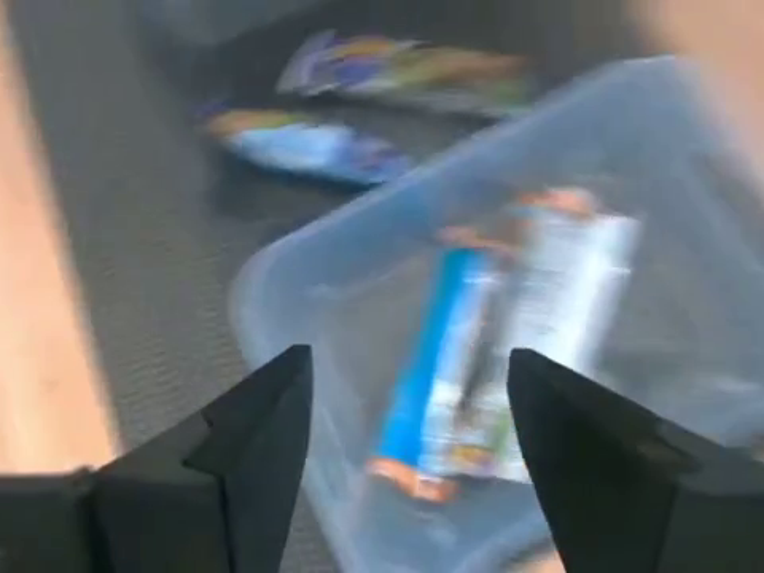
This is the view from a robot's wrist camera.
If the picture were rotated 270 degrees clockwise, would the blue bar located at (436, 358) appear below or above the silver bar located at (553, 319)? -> Below
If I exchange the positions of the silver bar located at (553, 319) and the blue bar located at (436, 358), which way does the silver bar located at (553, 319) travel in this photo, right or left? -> Left
